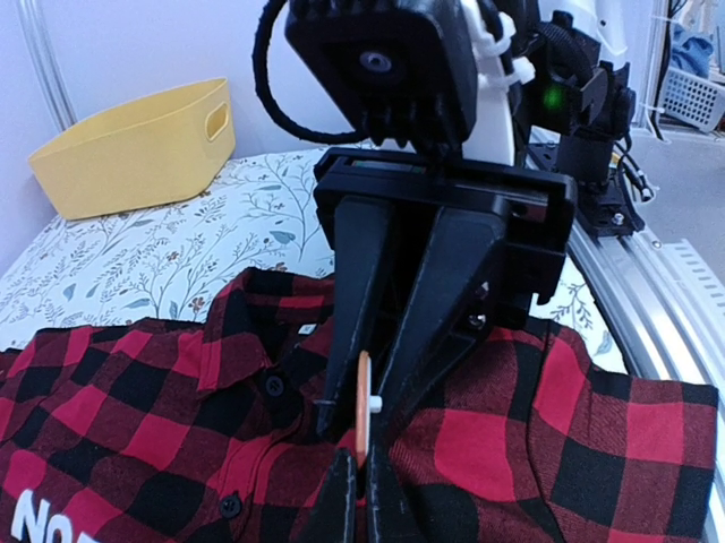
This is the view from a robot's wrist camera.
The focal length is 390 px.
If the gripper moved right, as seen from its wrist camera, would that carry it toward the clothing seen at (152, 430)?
No
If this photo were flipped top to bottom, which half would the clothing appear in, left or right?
Left
